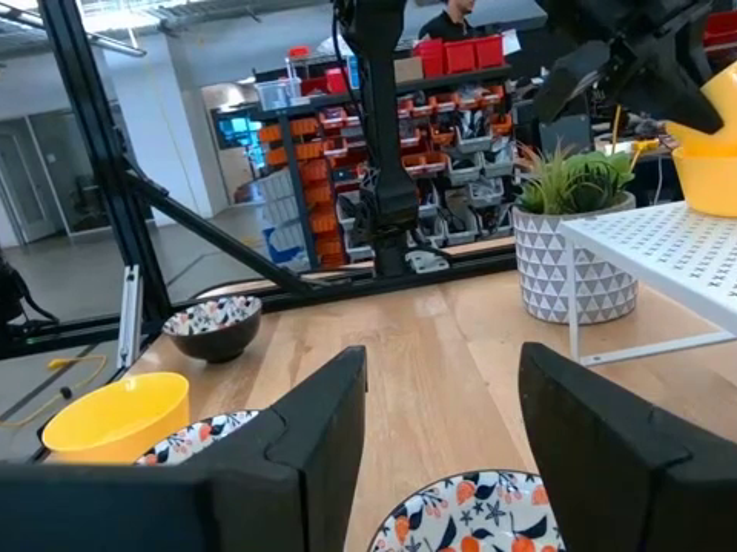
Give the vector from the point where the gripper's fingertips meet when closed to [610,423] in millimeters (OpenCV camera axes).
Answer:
(18, 1, -40)

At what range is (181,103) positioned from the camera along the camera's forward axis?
480.0 cm

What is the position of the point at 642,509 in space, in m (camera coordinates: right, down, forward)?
(0.035, 0.030, 0.061)

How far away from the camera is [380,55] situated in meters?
0.628

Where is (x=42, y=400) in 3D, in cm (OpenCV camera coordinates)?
(-160.5, 61.7, 251.4)

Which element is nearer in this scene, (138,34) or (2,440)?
(2,440)

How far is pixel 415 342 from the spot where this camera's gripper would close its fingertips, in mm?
463

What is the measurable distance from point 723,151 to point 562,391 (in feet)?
1.199

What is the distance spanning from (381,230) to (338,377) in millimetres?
655

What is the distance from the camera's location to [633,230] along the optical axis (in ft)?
1.207

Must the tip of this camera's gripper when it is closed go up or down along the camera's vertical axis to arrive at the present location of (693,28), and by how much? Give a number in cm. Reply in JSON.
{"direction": "up", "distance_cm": 19.3}

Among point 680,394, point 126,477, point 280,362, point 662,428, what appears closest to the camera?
point 126,477

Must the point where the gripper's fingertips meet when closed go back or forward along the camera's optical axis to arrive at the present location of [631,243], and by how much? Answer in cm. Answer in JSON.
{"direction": "forward", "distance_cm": 23.3}

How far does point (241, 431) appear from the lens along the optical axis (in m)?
0.068

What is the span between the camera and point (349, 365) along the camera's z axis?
0.305 ft

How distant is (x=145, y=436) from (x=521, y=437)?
297 mm

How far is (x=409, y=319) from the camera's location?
63.4 cm

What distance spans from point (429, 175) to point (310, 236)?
806 millimetres

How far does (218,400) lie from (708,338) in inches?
19.07

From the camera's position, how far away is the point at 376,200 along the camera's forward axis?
27.30 inches

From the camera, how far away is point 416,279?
0.743 metres

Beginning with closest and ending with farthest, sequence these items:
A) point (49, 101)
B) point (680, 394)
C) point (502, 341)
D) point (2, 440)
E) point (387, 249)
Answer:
point (680, 394), point (502, 341), point (387, 249), point (2, 440), point (49, 101)

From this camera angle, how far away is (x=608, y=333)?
0.500m

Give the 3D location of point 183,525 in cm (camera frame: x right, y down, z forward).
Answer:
(-1.3, 1.8, 3.7)

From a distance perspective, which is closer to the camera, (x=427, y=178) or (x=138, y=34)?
(x=427, y=178)

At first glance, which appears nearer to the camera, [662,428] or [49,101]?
[662,428]

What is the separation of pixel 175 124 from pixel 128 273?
459.4 centimetres
